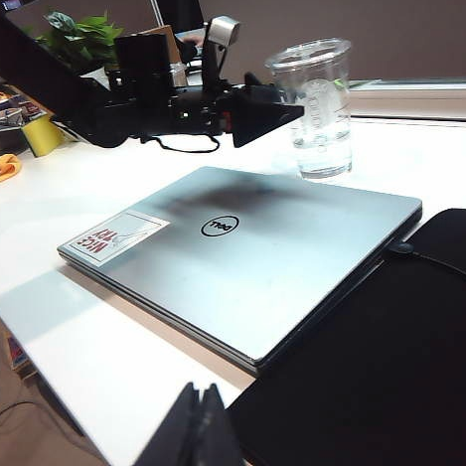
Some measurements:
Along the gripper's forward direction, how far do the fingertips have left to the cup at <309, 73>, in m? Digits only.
0.418
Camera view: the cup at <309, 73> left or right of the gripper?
right
